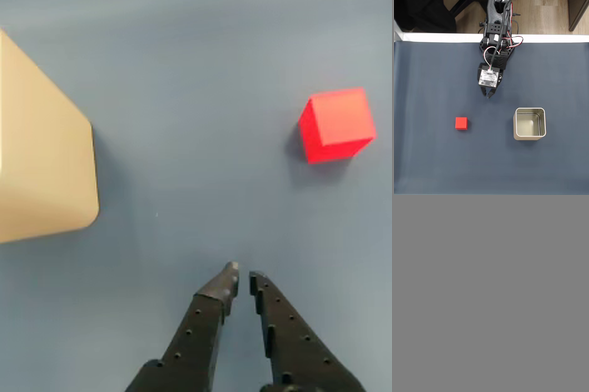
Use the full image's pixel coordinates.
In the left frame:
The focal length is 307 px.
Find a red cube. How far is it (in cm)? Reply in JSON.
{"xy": [339, 123], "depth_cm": 15.8}
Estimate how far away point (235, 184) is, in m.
0.18
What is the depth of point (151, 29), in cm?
19.6
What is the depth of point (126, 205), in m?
0.18
